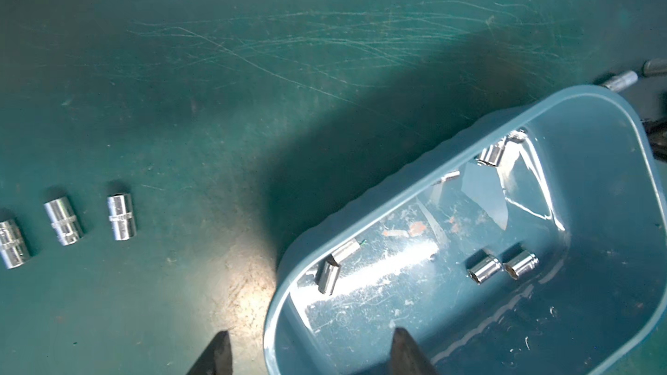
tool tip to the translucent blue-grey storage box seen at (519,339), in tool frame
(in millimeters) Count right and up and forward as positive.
(145, -123, 75)
